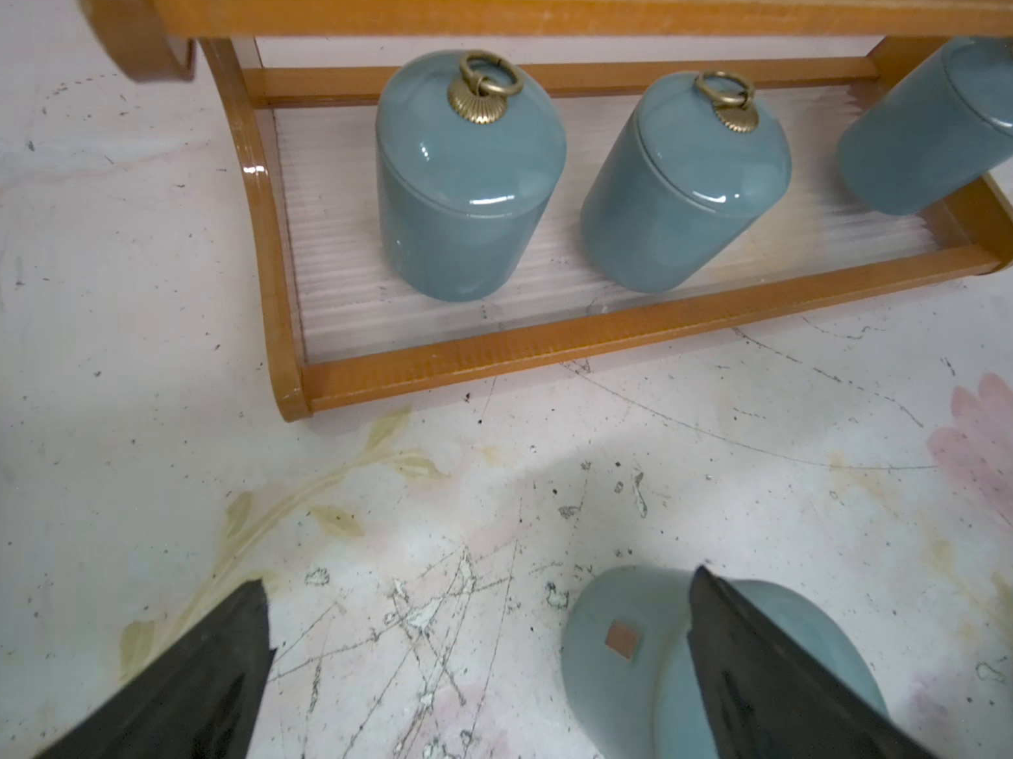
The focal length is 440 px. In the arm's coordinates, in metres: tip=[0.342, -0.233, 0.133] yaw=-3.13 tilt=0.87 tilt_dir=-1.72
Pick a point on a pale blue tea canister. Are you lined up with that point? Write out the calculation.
Pale blue tea canister: pixel (692, 176)
Where the gripper would land if lowered straight down: (436, 576)
Error right in the image ≈ 0.094 m
Error up in the image ≈ 0.145 m
Image right, in the arm's axes = (cos(yaw), sin(yaw)) = (cos(-3.13), sin(-3.13)) = (-1.000, -0.012)
Image up, in the arm's axes = (-sin(yaw), cos(yaw)) = (0.012, -1.000)
Move = error right × image right + error up × image up = 0.094 × (-1.000, -0.012) + 0.145 × (0.012, -1.000) = (-0.092, -0.146) m
New position = tip + move = (0.342, -0.233) + (-0.092, -0.146) = (0.250, -0.379) m
Distance to move = √((-0.092)² + (-0.146)²) = 0.173 m
Lined up (within 0.02 m)? 0.173 ≥ 0.02, so no
